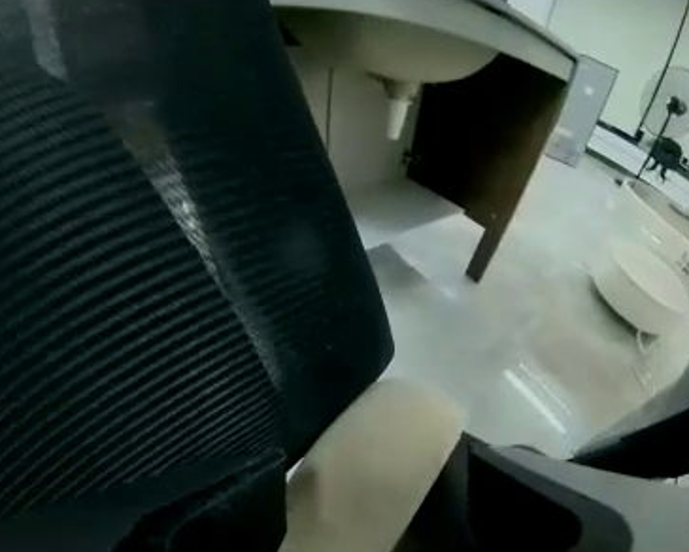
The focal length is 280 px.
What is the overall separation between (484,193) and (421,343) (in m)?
0.517

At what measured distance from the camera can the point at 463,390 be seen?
2.191ft

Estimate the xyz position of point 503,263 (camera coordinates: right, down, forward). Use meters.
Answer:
(0.642, -0.062, 1.061)

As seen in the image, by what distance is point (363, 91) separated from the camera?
80.5 centimetres

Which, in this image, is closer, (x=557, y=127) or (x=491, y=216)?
(x=491, y=216)

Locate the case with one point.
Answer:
(361, 484)

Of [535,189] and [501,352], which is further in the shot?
[535,189]

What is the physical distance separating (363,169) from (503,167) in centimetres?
45.4

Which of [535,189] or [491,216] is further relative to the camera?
[535,189]

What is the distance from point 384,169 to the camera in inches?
39.97

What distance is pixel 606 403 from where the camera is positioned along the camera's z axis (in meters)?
0.589

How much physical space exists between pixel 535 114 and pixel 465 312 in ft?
2.038

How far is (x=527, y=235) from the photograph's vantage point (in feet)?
4.065

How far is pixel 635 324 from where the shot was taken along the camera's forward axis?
0.738 m

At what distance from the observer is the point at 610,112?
8.615ft

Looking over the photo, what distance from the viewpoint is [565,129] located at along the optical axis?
216.0cm

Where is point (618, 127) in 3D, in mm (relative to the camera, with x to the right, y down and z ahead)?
(3487, -2110, 2619)

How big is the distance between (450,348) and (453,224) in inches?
27.84
